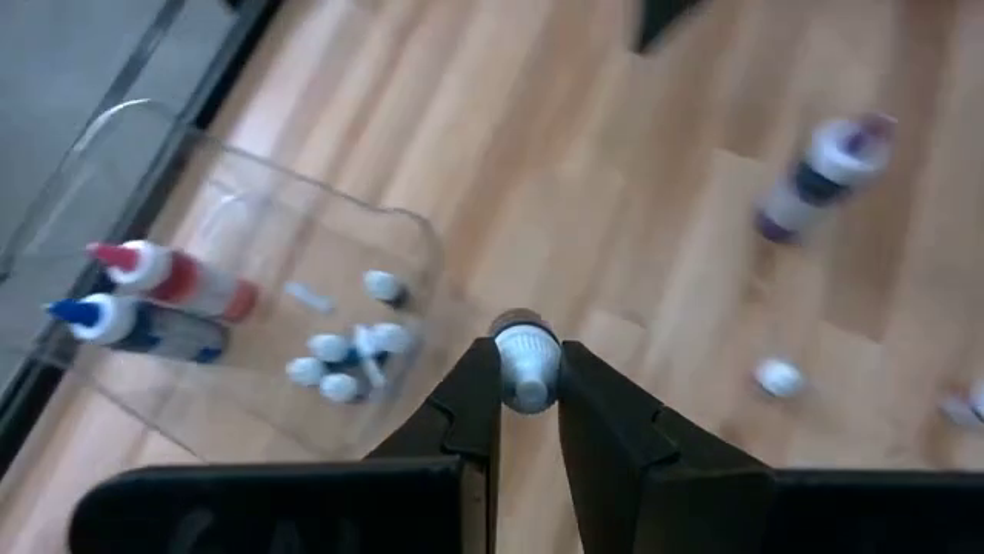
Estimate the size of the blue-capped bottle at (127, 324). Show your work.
Physical size: about 11.2 cm
Edge pixels: (47, 311), (226, 340)
Size in the image = sqrt((226 - 47)^2 + (340 - 311)^2) = 181 px
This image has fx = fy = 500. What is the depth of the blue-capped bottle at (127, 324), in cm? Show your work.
Distance = focal length * physical size / size in the image = 500 * 11.2 / 181 = 30.9 cm
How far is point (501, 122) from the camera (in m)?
0.397
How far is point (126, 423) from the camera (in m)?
0.371
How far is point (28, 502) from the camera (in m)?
0.364
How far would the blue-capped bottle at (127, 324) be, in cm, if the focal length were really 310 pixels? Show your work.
Distance = focal length * physical size / size in the image = 310 * 11.2 / 181 = 19.2 cm
